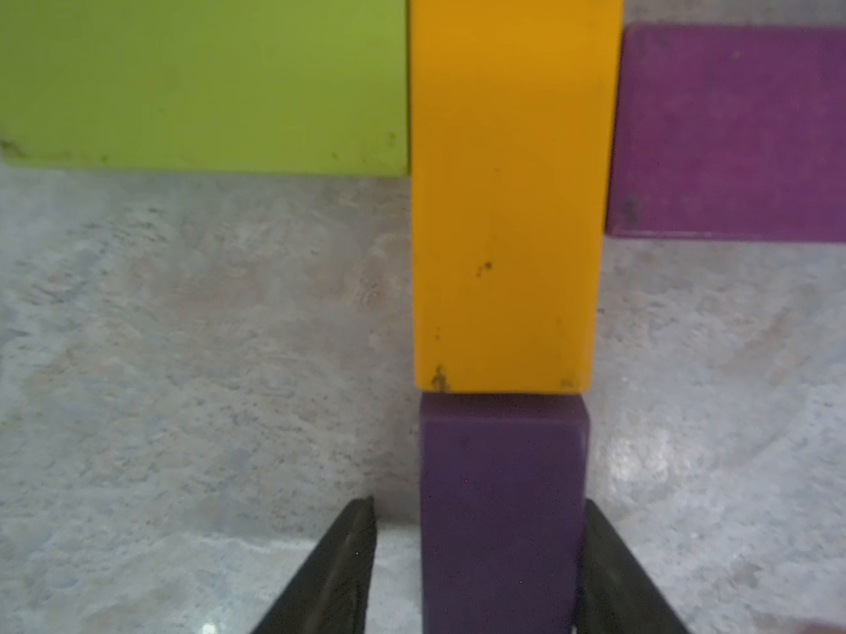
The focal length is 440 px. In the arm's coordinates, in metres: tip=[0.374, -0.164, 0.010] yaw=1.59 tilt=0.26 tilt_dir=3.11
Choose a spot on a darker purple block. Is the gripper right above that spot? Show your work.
Darker purple block: at (502, 507)
Where the gripper would land: (474, 515)
Error right in the image ~ 0.004 m
Error up in the image ~ 0.015 m
Image right, in the arm's axes = (cos(yaw), sin(yaw)) = (cos(1.59), sin(1.59)) = (-0.019, 1.000)
Image up, in the arm's axes = (-sin(yaw), cos(yaw)) = (-1.000, -0.019)
Move = error right * image right + error up * image up = 0.004 * (-0.019, 1.000) + 0.015 * (-1.000, -0.019) = (-0.015, 0.004) m
New position = tip + move = (0.374, -0.164) + (-0.015, 0.004) = (0.359, -0.160) m
Length of the move = sqrt((-0.015)**2 + 0.004**2) = 0.016 m
Lined up (within 0.02 m)? 0.016 < 0.02, so yes
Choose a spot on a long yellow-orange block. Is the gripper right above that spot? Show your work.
Long yellow-orange block: at (510, 126)
Where the gripper would land: (474, 515)
Error right in the image ~ 0.005 m
Error up in the image ~ 0.074 m
Image right, in the arm's axes = (cos(yaw), sin(yaw)) = (cos(1.59), sin(1.59)) = (-0.019, 1.000)
Image up, in the arm's axes = (-sin(yaw), cos(yaw)) = (-1.000, -0.019)
Move = error right * image right + error up * image up = 0.005 * (-0.019, 1.000) + 0.074 * (-1.000, -0.019) = (-0.074, 0.004) m
New position = tip + move = (0.374, -0.164) + (-0.074, 0.004) = (0.300, -0.160) m
Length of the move = sqrt((-0.074)**2 + 0.004**2) = 0.074 m
Lined up (within 0.02 m)? 0.074 >= 0.02, so no
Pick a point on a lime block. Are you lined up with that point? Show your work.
Lime block: at (189, 51)
Where the gripper would land: (474, 515)
Error right in the image ~ -0.038 m
Error up in the image ~ 0.084 m
Image right, in the arm's axes = (cos(yaw), sin(yaw)) = (cos(1.59), sin(1.59)) = (-0.019, 1.000)
Image up, in the arm's axes = (-sin(yaw), cos(yaw)) = (-1.000, -0.019)
Move = error right * image right + error up * image up = -0.038 * (-0.019, 1.000) + 0.084 * (-1.000, -0.019) = (-0.083, -0.040) m
New position = tip + move = (0.374, -0.164) + (-0.083, -0.040) = (0.291, -0.204) m
Length of the move = sqrt((-0.083)**2 + (-0.040)**2) = 0.092 m
Lined up (within 0.02 m)? 0.092 >= 0.02, so no
